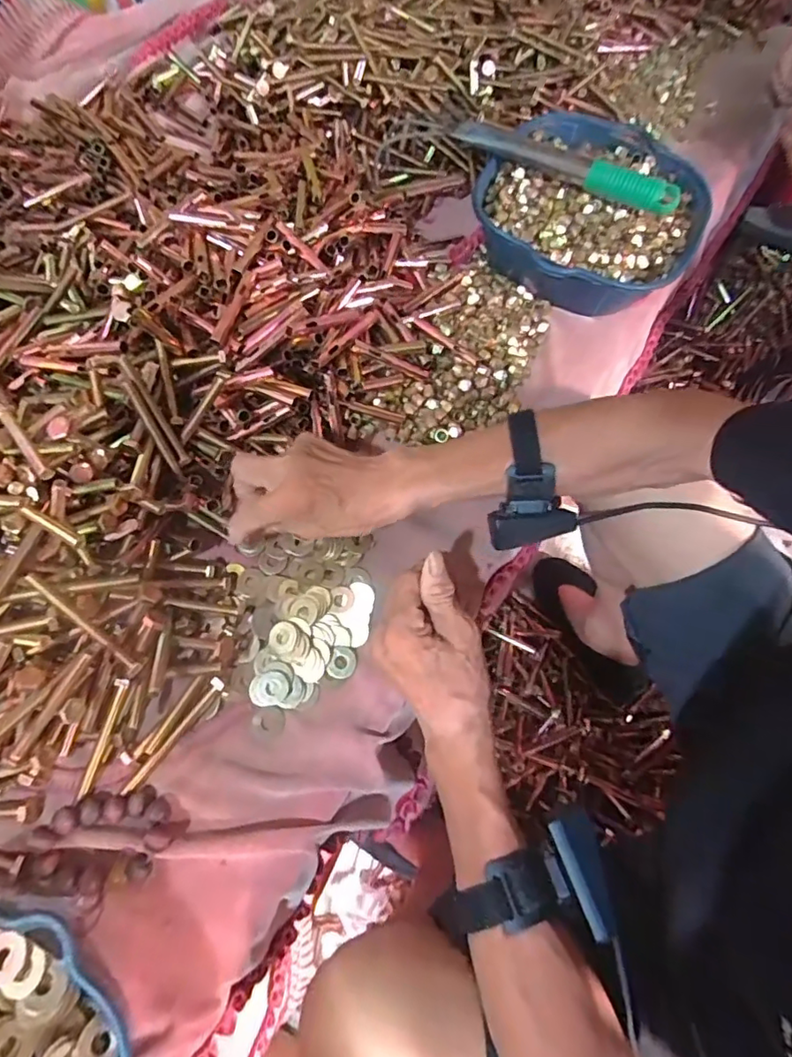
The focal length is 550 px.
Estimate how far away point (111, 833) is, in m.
0.379
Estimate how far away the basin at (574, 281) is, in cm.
59.7
